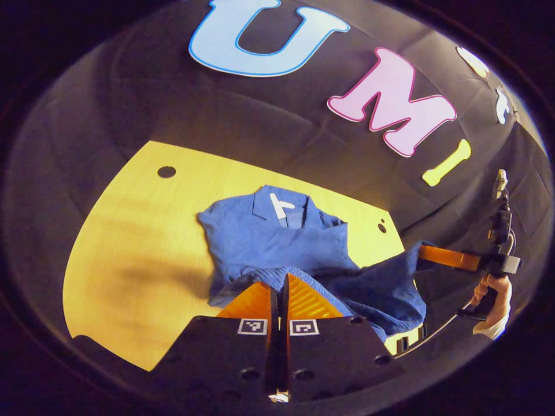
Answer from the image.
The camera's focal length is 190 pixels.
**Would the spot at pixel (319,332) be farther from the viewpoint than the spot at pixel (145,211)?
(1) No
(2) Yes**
(1)

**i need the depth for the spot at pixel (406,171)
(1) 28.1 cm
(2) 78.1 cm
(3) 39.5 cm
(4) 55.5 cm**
(4)

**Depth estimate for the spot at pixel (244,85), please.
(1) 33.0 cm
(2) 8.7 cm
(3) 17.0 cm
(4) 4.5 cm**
(1)

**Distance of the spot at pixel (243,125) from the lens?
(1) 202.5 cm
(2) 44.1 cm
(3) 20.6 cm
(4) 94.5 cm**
(2)

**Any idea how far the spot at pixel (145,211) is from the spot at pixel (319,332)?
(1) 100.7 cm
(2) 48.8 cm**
(2)

